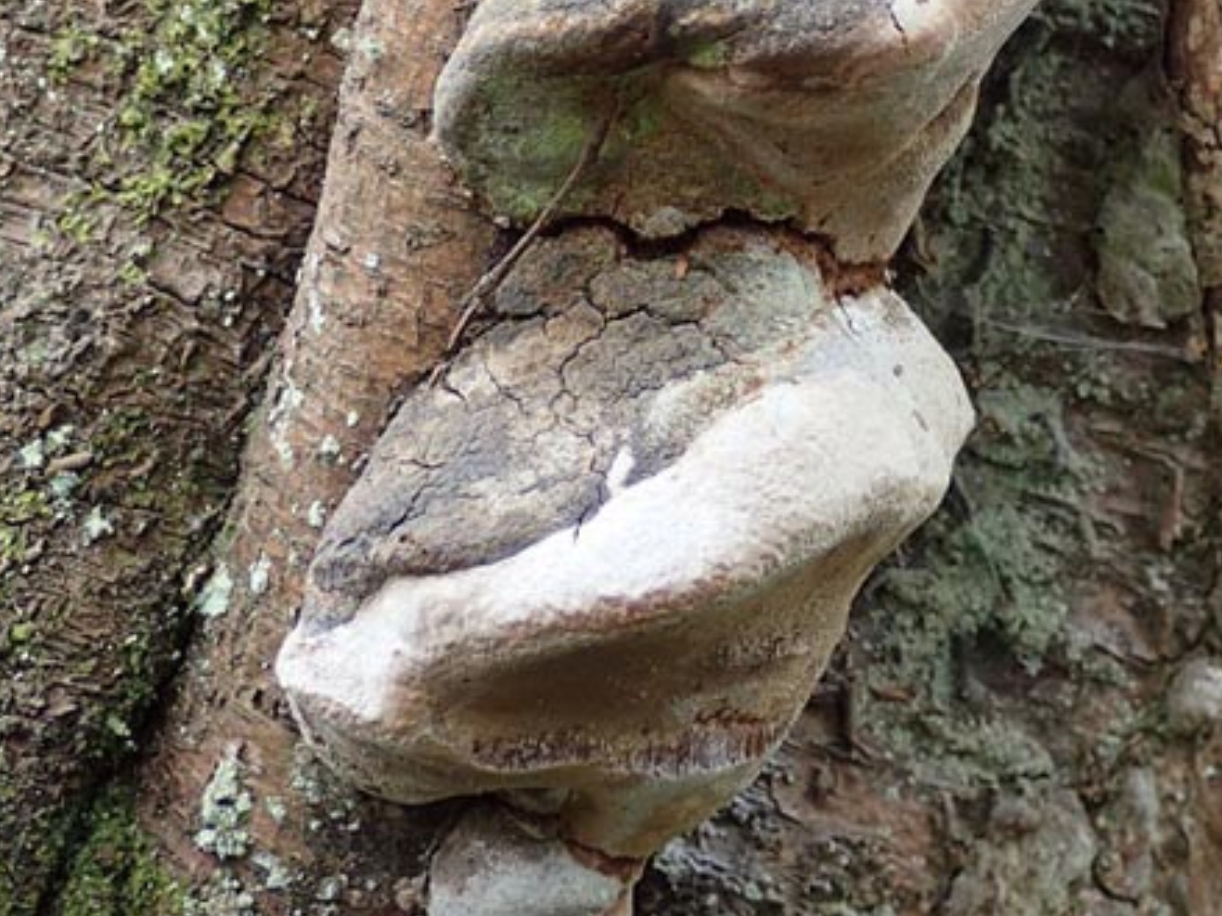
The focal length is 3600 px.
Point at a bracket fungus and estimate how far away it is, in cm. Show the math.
Position in the image: (624, 549)
Edge pixels: (340, 767), (914, 321)
Apparent size = √((914 - 340)² + (767 - 321)²) = 727 px
True size ≈ 6.4 cm
Distance = focal length × true size / apparent size = 3600 × 6.4 / 727 = 31.7 cm
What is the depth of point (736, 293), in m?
0.326
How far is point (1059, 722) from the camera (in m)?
0.388
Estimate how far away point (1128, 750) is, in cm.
39.2
